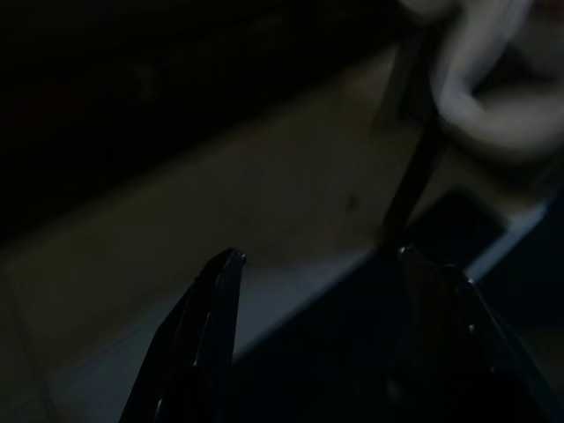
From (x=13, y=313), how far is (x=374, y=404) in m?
0.880

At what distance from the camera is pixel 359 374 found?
32.02 inches

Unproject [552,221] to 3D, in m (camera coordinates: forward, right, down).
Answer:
(0.984, 0.736, 0.033)

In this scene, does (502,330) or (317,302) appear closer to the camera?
(502,330)

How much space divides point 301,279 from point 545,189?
0.624 metres

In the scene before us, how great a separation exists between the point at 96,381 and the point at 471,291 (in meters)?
0.949

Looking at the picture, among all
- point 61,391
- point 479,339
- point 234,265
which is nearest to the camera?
point 479,339

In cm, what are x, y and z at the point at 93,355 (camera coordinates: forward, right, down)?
(83.4, -44.9, 34.2)

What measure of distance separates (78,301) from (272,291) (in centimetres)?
48.1

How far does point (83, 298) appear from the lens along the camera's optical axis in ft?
2.907

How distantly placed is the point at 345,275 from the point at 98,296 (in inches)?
24.61

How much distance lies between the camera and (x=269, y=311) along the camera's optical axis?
2.932ft

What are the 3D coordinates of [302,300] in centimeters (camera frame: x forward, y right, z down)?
(90.5, 4.3, 23.0)

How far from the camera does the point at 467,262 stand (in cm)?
89.3

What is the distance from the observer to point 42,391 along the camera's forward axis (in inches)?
31.56

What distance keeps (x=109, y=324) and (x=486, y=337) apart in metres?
0.953

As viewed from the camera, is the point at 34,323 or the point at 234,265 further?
the point at 34,323

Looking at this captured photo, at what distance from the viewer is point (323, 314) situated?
33.76 inches

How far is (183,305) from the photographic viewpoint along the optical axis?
8.4cm

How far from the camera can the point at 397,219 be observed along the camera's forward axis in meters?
0.915

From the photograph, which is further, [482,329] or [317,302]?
[317,302]

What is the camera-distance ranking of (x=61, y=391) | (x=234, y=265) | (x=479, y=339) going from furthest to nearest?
(x=61, y=391) → (x=234, y=265) → (x=479, y=339)

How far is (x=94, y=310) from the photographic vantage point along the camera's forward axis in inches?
34.45
